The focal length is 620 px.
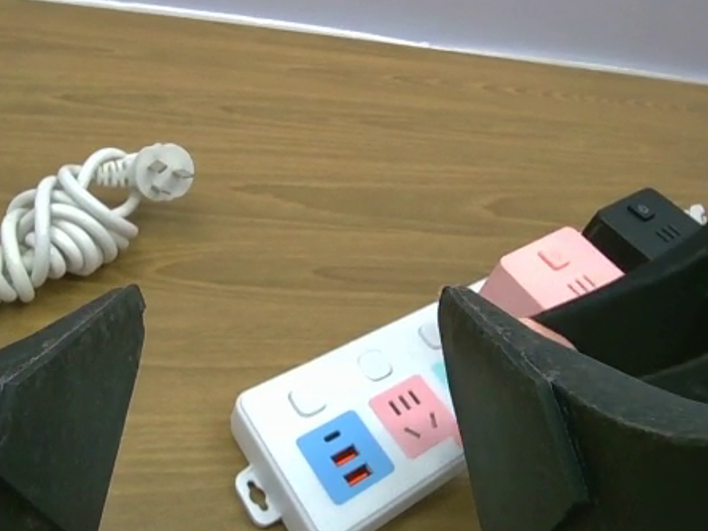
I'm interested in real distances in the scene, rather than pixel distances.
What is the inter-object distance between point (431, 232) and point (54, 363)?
358 mm

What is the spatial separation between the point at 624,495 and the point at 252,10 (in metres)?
0.600

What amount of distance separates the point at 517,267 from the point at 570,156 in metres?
0.286

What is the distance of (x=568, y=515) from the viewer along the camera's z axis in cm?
8.1

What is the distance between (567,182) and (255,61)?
0.284 meters

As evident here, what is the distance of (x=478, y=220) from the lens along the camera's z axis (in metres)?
0.461

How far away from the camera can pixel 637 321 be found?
0.238 meters

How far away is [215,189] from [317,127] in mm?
114

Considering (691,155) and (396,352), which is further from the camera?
(691,155)

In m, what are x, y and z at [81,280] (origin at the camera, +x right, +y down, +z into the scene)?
(-0.153, 0.008, 0.342)

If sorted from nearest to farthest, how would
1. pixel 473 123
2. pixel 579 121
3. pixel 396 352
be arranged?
pixel 396 352, pixel 473 123, pixel 579 121

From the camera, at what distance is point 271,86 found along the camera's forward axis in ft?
1.686

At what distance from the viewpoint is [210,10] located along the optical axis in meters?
0.578

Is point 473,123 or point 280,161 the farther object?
point 473,123

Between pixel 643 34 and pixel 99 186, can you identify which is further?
pixel 643 34

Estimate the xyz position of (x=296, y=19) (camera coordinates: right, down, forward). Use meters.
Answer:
(-0.057, -0.243, 0.601)

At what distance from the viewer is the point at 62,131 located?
0.418 m

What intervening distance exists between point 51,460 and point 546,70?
25.68 inches

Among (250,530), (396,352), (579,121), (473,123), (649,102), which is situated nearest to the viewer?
(250,530)

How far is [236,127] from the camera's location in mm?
465

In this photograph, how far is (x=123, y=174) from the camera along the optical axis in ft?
1.139

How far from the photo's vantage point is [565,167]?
21.05 inches

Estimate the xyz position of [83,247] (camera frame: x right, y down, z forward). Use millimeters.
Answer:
(-140, -10, 314)
